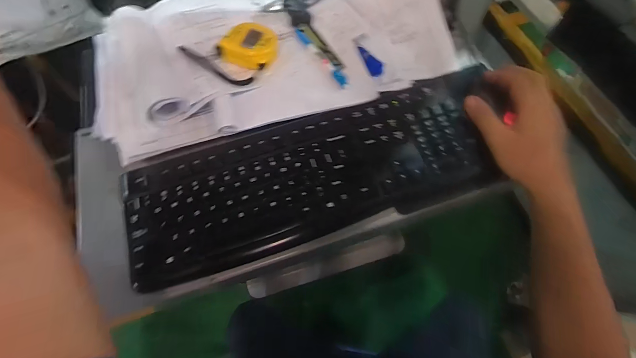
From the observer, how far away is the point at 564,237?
0.354m

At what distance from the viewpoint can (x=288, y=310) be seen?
1.419 meters

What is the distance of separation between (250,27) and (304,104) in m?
0.128

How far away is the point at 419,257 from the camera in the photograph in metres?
1.368

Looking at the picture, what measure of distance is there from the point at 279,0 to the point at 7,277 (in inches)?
19.49

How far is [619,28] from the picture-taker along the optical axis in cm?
78.7

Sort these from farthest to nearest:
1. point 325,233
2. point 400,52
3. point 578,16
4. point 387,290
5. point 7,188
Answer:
point 387,290, point 578,16, point 400,52, point 325,233, point 7,188

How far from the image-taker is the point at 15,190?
23.8 centimetres

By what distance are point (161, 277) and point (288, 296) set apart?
1.174 meters

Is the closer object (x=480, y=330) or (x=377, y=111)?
(x=377, y=111)

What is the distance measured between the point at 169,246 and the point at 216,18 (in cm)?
35.1

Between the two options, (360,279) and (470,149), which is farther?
(360,279)

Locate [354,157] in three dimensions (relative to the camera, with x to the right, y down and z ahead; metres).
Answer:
(0.044, -0.027, 0.383)

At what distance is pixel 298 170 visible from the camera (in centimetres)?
37.9

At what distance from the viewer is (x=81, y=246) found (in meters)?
0.383

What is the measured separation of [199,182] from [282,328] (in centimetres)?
120.7

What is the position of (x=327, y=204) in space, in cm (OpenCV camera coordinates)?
(1.1, 2.9, 36.2)

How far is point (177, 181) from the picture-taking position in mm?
379

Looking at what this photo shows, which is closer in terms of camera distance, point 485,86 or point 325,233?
point 325,233

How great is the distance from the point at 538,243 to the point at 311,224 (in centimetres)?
27.3

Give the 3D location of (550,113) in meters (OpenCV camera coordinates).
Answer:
(0.256, -0.072, 0.345)

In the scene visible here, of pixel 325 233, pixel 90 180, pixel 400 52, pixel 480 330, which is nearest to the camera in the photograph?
pixel 325 233

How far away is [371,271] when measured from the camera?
4.767ft
